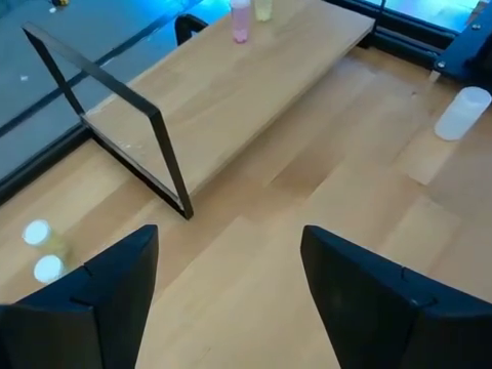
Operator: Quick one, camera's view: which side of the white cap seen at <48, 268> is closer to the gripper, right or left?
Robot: right
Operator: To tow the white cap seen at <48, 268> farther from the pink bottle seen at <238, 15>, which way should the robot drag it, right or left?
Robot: left
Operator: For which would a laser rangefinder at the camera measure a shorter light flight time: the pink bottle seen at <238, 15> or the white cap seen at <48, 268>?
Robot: the white cap
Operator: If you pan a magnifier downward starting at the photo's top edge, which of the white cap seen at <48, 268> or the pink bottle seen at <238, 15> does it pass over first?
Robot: the pink bottle
